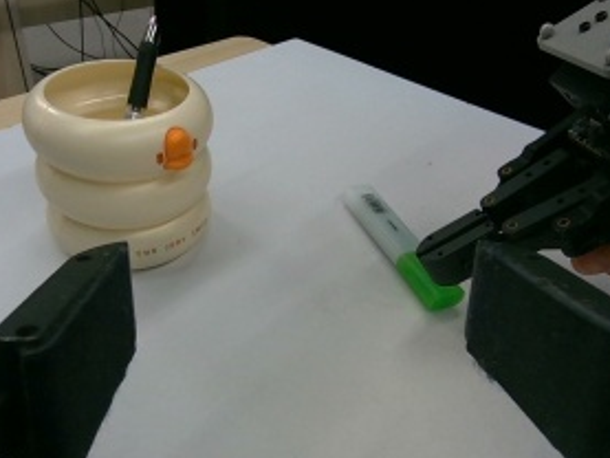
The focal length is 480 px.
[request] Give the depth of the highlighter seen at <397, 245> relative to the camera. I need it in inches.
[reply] 12.4in
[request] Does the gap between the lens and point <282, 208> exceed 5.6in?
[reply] yes
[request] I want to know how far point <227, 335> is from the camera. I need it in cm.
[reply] 25.8cm
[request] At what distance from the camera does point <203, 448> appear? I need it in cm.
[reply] 20.7cm
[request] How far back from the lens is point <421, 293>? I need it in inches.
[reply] 11.5in
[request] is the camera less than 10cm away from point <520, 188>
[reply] no
